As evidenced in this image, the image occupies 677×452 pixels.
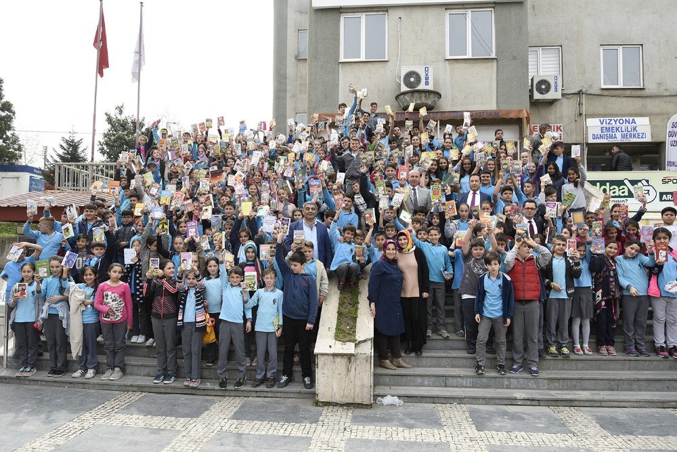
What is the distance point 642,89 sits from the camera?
17484 mm

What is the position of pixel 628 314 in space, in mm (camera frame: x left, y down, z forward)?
(-4413, 1339, 7387)

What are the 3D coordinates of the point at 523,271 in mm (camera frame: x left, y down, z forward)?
(-2665, 653, 6988)

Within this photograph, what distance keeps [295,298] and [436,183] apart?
403 cm

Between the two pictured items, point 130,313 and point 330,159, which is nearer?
point 130,313

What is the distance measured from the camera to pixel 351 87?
12.9m

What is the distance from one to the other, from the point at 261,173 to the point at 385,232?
411cm

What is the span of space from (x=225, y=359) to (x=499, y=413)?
3771 mm

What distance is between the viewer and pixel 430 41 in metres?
16.0

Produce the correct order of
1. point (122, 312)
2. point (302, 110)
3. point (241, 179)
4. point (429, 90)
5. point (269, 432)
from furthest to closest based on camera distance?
point (302, 110) → point (429, 90) → point (241, 179) → point (122, 312) → point (269, 432)

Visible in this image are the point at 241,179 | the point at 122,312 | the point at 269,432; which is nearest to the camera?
the point at 269,432

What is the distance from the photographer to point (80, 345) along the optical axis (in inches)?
293

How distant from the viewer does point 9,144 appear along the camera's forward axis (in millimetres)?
37062

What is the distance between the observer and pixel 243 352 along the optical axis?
6957mm

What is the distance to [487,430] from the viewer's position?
18.4ft

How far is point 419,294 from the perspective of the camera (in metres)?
7.29

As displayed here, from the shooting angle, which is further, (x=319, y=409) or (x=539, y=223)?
(x=539, y=223)

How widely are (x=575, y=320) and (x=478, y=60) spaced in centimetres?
1083

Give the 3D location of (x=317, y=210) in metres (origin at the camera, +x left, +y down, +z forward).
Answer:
(0.36, -0.26, 8.24)

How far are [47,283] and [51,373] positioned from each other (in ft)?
4.56

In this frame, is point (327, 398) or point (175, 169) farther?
point (175, 169)

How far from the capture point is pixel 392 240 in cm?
730

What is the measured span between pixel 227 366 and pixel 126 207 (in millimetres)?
4394
